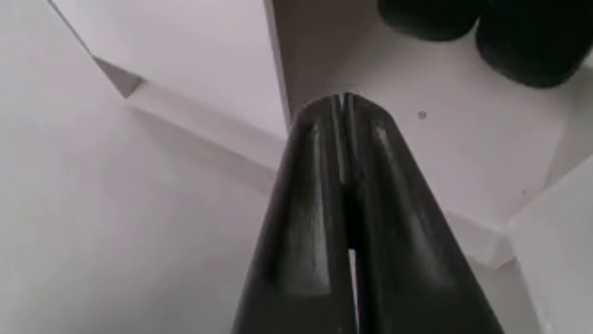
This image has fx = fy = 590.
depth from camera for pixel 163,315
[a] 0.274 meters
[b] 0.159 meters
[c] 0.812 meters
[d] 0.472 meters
[c] 0.812 meters

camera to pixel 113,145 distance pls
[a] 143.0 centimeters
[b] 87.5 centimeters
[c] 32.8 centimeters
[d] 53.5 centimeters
[b] 87.5 centimeters

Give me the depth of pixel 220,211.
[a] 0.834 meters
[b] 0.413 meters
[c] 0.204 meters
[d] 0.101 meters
[a] 0.834 meters

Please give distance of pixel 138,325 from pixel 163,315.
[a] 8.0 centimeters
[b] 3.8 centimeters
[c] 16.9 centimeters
[b] 3.8 centimeters

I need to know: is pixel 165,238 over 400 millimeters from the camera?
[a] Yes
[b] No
[a] Yes

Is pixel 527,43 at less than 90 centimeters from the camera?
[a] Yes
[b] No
[a] Yes

